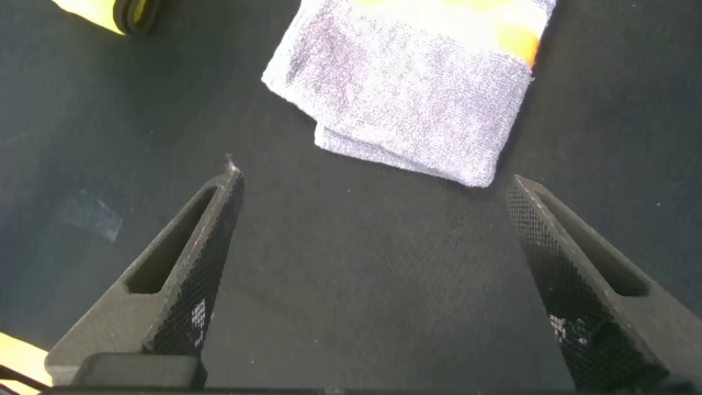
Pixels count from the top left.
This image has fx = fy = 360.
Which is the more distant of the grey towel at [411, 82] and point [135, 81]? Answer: Point [135, 81].
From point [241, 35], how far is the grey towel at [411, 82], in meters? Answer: Around 0.160 meters.
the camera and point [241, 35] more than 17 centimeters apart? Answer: Yep.
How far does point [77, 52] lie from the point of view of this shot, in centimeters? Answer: Around 32.6 centimeters.
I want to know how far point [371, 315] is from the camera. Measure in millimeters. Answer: Around 300 millimeters.
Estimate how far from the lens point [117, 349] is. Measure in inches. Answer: Around 2.7 inches.
